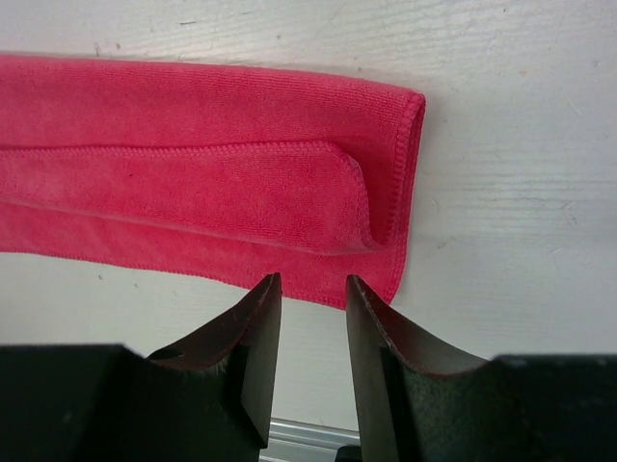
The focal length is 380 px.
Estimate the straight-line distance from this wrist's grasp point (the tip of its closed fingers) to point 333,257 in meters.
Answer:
0.073

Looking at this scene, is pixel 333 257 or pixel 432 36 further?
pixel 333 257

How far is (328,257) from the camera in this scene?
0.222 metres

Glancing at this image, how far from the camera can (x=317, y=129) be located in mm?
193

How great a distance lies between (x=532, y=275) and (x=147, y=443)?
20.5cm

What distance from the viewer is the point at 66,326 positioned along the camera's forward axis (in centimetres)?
32.1

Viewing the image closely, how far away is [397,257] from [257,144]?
0.323ft

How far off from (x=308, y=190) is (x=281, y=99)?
0.158 feet

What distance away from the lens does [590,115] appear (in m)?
0.166

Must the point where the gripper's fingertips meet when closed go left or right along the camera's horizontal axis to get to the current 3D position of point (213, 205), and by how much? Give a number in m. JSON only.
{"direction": "left", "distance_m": 0.060}

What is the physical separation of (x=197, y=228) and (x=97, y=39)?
0.400ft

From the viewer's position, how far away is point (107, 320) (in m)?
0.303

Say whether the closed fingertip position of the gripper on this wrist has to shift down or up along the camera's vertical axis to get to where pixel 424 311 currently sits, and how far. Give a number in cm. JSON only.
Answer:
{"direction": "down", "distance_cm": 2.6}

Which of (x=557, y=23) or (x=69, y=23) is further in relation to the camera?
(x=69, y=23)

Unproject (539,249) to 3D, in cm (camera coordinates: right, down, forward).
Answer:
(11.4, 0.7, 19.2)

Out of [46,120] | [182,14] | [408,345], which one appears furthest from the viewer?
[46,120]

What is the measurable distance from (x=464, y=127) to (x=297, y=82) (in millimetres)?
84

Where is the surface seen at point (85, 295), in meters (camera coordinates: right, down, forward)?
(-0.184, 0.046, 0.300)

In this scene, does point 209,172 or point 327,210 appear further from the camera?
point 209,172

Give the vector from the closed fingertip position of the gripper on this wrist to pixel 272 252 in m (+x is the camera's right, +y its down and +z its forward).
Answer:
(-0.025, -0.008, 0.084)

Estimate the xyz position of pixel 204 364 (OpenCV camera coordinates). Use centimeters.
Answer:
(-1.9, 2.1, 6.3)

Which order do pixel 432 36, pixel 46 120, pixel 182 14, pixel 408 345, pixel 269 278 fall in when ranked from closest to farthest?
pixel 408 345, pixel 269 278, pixel 432 36, pixel 182 14, pixel 46 120

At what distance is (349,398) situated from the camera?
26.4cm

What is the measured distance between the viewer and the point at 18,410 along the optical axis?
3.0cm

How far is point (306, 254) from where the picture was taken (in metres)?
0.226

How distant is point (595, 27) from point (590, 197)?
73 mm

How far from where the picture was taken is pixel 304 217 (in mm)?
207
